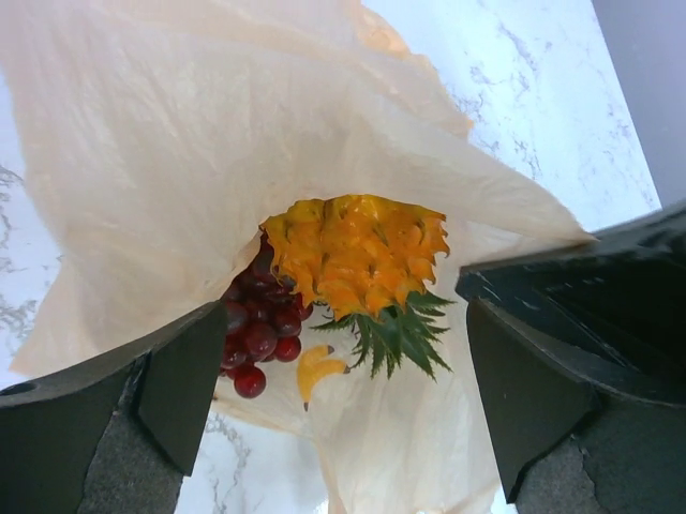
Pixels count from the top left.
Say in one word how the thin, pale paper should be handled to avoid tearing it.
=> Gently
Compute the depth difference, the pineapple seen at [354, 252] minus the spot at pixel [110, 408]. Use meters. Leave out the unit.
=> 0.127
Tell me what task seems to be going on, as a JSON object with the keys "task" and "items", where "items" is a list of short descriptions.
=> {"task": "wrapping or unwrapping items in paper", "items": ["orange spiky fruit-like object", "dark red grape-like cluster", "small yellow banana-like object", "green spiky leaves"]}
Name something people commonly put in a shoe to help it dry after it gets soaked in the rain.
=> Crumpled newspaper
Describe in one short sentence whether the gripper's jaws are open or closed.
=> The gripper's jaws are open.
